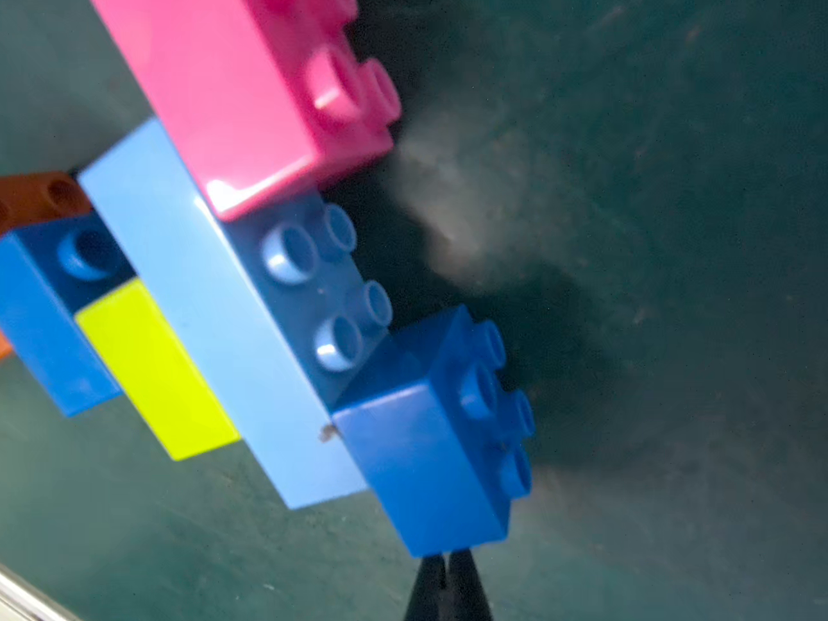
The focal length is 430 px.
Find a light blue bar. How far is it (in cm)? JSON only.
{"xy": [217, 303], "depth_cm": 6.8}
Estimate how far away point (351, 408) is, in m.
0.069
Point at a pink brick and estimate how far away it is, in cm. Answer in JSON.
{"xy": [235, 81], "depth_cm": 5.6}
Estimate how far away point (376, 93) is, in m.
0.069
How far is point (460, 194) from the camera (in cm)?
8.6
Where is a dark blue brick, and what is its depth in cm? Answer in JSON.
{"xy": [422, 464], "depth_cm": 7.0}
